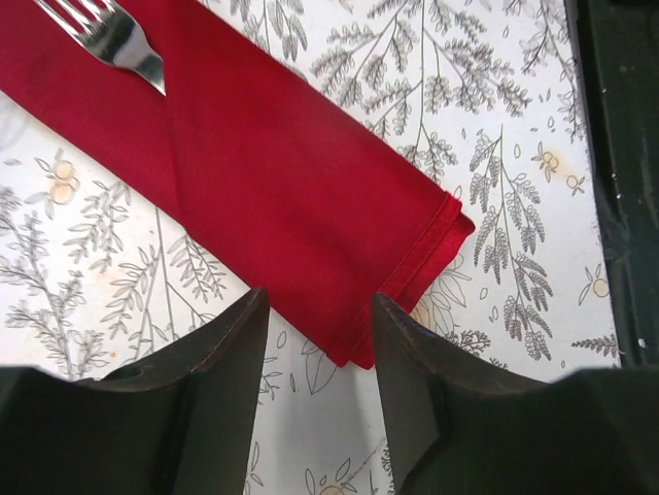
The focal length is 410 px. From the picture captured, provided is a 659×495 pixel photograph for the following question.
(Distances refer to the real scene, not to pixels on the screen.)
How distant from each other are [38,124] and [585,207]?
0.255 metres

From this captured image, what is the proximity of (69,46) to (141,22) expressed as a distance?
0.106 ft

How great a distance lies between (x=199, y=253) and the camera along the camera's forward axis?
0.176 meters

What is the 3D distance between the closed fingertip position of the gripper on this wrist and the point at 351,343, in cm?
2.6

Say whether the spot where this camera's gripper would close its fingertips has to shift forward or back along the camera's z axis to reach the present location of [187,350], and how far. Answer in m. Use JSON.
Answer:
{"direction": "back", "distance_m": 0.062}

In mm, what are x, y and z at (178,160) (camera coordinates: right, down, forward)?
(-59, -37, 165)

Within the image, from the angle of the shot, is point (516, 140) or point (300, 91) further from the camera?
point (516, 140)

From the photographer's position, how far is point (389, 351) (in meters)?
0.100

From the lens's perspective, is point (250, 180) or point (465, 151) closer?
point (250, 180)

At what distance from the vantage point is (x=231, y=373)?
0.086 m

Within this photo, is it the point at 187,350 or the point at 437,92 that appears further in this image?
the point at 437,92

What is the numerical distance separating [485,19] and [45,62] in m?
0.204

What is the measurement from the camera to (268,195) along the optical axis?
163mm

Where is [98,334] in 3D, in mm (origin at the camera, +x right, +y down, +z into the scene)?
(-94, 35, 169)

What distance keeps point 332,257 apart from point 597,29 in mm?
184

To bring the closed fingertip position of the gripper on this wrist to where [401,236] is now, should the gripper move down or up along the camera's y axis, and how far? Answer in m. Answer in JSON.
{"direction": "up", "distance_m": 0.024}

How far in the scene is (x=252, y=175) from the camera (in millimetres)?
164

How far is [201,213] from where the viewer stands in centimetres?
16.4

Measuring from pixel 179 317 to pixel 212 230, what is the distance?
4.1cm

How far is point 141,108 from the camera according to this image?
0.171 metres

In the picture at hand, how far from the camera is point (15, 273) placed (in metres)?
0.169

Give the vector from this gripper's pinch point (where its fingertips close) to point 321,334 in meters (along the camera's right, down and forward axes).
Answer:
(0.001, 0.016, 0.013)

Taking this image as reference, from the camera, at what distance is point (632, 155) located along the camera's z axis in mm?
198

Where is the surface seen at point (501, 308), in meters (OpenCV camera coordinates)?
(0.083, 0.026, 0.184)

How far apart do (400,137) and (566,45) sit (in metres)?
0.101

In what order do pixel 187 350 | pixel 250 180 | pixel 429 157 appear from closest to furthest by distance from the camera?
pixel 187 350
pixel 250 180
pixel 429 157

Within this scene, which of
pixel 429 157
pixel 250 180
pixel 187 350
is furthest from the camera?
pixel 429 157
